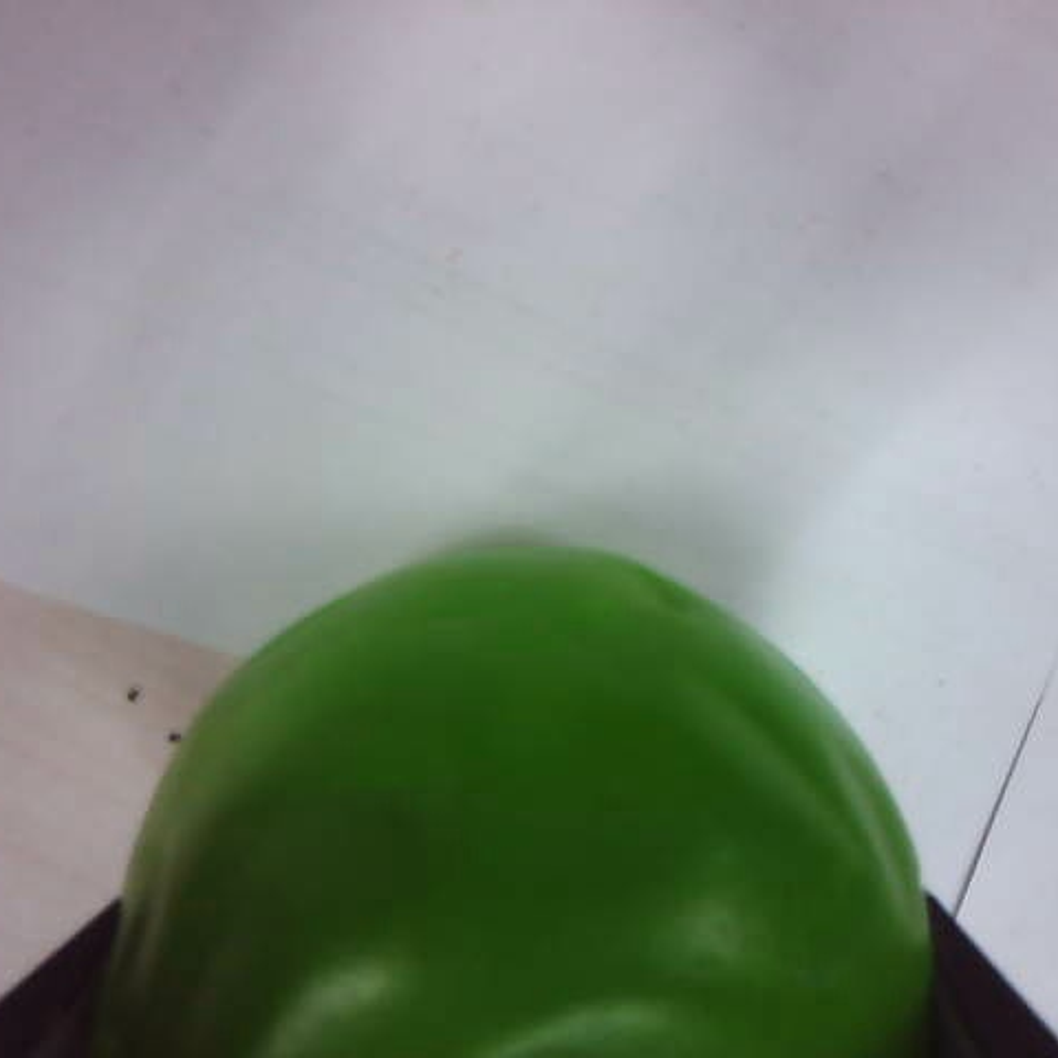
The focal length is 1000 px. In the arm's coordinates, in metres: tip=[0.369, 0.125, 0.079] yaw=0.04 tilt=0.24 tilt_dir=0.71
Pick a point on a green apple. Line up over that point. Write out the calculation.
Green apple: at (519, 827)
Spot straight below the gripper: (497, 677)
Error right in the image ≈ -0.001 m
Error up in the image ≈ 0.022 m, ignoring height (the point only appears below the landing spot because of the viewpoint)
Image right, in the arm's axes = (cos(yaw), sin(yaw)) = (cos(0.04), sin(0.04)) = (0.999, 0.040)
Image up, in the arm's axes = (-sin(yaw), cos(yaw)) = (-0.040, 0.999)
Move = error right × image right + error up × image up = -0.001 × (0.999, 0.040) + 0.022 × (-0.040, 0.999) = (-0.002, 0.022) m
New position = tip + move = (0.369, 0.125) + (-0.002, 0.022) = (0.367, 0.147) m
Distance to move = √((-0.002)² + 0.022²) = 0.022 m
Lined up to begin with (within 0.02 m)? 0.022 ≥ 0.02, so no
